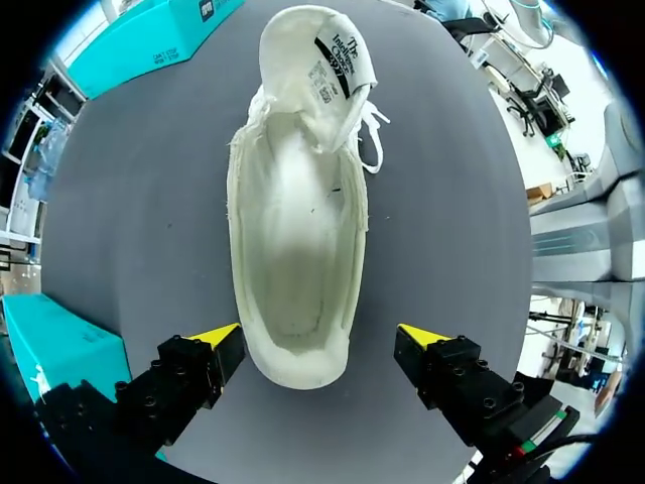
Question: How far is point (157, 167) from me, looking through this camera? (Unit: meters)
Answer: 0.179 m.

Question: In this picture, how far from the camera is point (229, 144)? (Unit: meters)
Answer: 0.194 m.

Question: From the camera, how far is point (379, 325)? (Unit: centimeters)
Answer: 20.1 cm.

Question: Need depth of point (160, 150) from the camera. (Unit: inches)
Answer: 7.1 in.

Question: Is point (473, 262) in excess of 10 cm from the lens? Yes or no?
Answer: Yes.

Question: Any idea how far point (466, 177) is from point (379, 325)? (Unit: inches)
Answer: 9.2 in.

